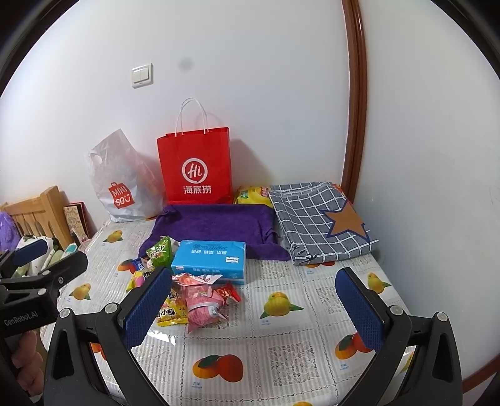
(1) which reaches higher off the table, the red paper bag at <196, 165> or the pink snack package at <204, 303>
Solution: The red paper bag is taller.
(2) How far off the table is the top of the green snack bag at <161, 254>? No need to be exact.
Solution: It reaches 7 cm.
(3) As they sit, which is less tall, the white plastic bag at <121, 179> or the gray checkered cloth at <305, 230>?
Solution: The gray checkered cloth is less tall.
